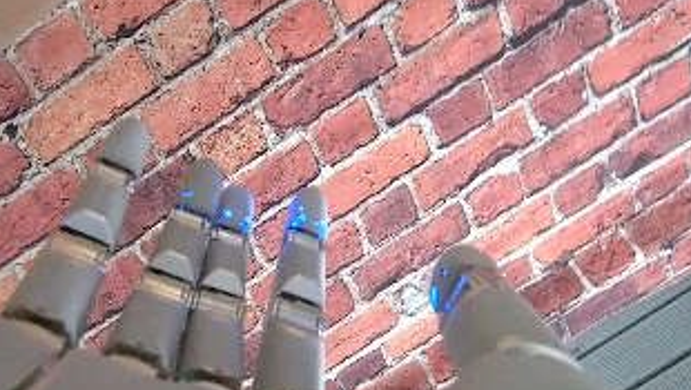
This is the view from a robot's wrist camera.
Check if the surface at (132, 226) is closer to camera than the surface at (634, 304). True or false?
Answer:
True
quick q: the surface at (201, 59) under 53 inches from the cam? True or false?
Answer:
True
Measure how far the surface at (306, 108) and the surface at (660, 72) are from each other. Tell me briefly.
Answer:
Best guess: 21 inches.
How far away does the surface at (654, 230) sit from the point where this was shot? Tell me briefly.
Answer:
Close to 36 inches.
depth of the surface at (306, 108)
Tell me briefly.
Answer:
Depth: 27 inches.
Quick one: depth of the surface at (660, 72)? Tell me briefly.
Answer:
Its depth is about 34 inches.
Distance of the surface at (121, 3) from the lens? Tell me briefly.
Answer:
It's roughly 24 inches from the lens.
